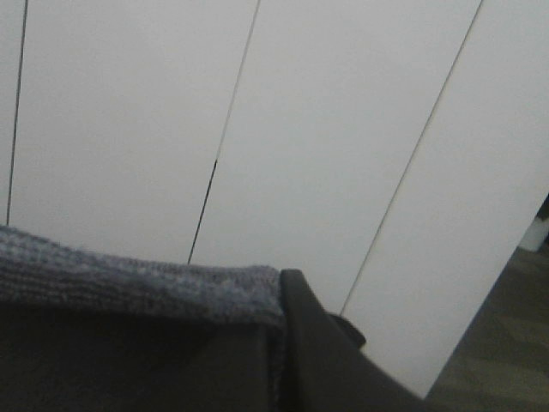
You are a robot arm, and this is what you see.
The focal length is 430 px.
How far is the spot at pixel [130, 222] from where the picture was taken?
=> 63.5 cm.
How much more distant from the viewpoint is the spot at pixel [497, 397] than the spot at pixel [473, 282]?
=> 86.4 cm.
Estimate how far from the lens the spot at pixel [392, 324] is.
=> 68.8 cm.
